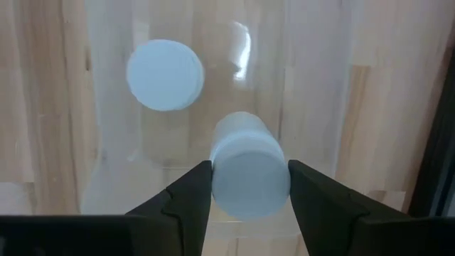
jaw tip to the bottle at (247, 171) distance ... 0.7 centimetres
